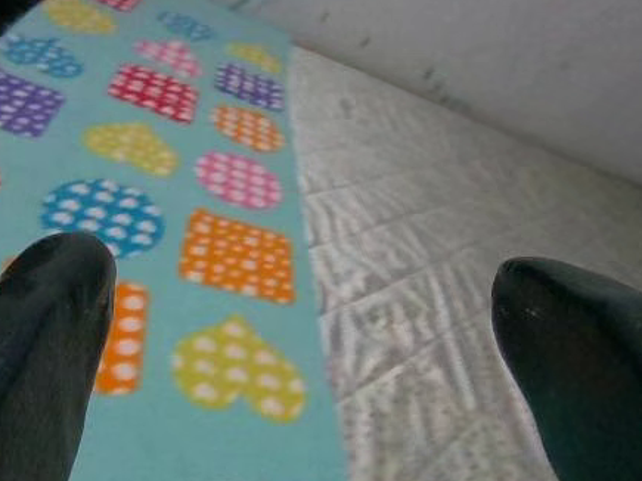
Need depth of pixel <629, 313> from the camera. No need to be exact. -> Close to 8 centimeters.
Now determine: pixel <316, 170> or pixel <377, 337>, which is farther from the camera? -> Pixel <316, 170> is deeper.
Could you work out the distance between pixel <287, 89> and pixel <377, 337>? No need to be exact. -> The distance is about 63 centimeters.
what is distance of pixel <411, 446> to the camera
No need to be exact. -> Looks like 57 centimeters.
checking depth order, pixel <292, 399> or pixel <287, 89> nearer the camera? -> That's pixel <292, 399>.
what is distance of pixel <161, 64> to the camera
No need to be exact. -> That's 98 centimeters.
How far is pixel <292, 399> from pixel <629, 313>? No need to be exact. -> approx 49 centimeters
